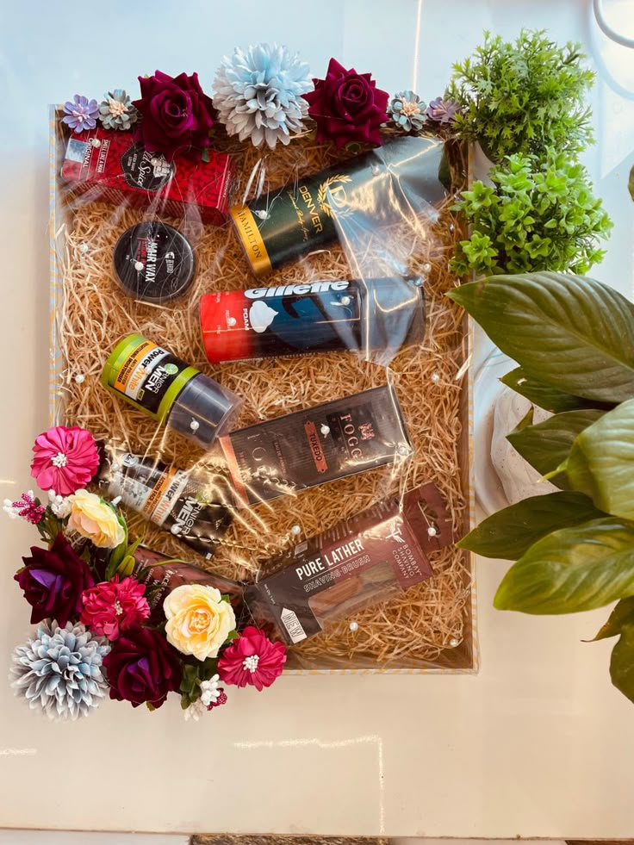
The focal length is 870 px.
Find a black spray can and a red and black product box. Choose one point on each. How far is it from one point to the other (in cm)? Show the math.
Black spray can: at (339, 201), depth ≈ 64.2 cm
Red and black product box: at (351, 565), depth ≈ 63.3 cm
Difference in the image plane ≈ 26.7 cm
Depth difference = 64.2 - 63.3 = 0.9 cm
Total distance = √(difference in the image plane² + depth difference²) = √(26.7² + 0.9²) = 26.7 cm
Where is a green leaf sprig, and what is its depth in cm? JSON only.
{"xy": [531, 219], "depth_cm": 58.5}
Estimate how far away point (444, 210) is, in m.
0.649
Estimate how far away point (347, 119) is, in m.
0.611
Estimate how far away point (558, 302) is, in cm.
48.0
